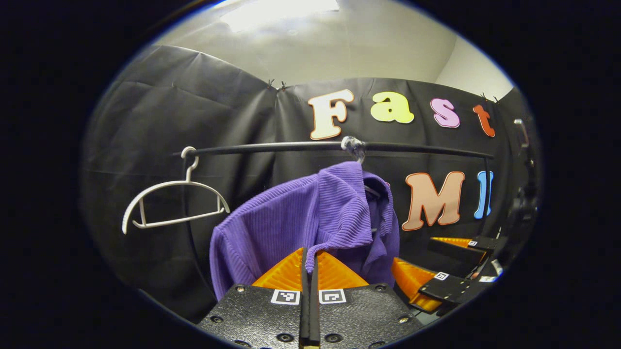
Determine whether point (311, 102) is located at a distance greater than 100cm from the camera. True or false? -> false
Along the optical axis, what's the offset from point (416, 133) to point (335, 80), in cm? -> 21.3cm
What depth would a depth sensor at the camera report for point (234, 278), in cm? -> 11.6cm
